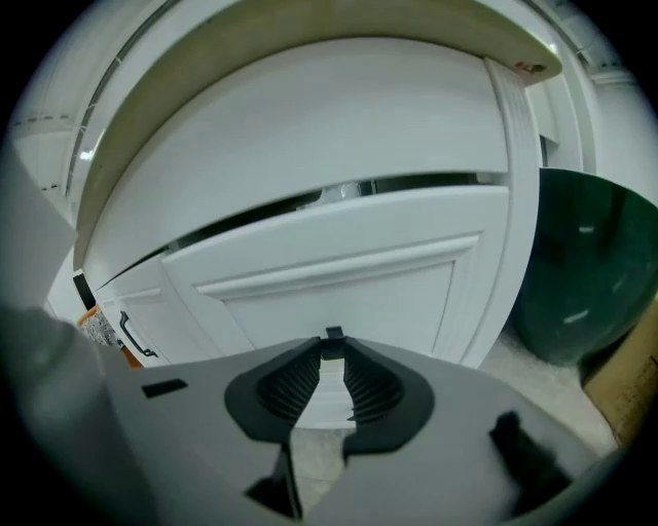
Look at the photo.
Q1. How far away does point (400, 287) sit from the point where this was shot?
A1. 11.9 centimetres

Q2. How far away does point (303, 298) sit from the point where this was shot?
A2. 12.1 centimetres

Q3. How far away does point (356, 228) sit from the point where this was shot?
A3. 8.3 centimetres

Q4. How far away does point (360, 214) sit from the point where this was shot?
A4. 8.0 centimetres

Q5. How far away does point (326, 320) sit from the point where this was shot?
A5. 12.6 centimetres

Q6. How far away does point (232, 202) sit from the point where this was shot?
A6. 8.6 centimetres

